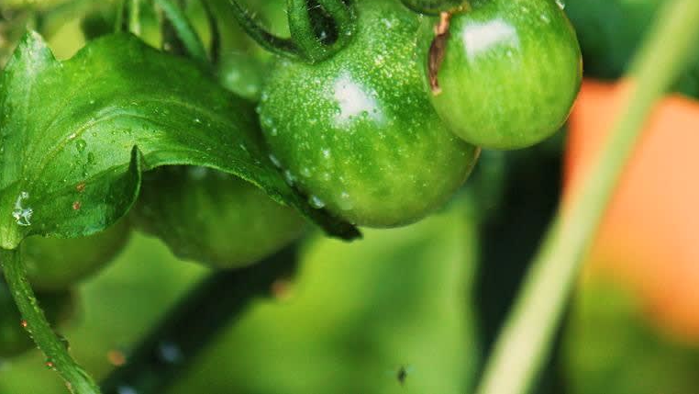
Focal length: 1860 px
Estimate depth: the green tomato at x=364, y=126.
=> 20.3 cm from the camera.
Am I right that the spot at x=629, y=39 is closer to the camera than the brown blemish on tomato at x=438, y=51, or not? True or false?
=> false
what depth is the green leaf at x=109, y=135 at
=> It's about 19.5 cm away.
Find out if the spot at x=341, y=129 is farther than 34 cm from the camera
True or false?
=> false
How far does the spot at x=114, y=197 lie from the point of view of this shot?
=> Somewhere near 19.3 cm.
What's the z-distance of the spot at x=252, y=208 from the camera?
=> The depth is 21.6 cm.
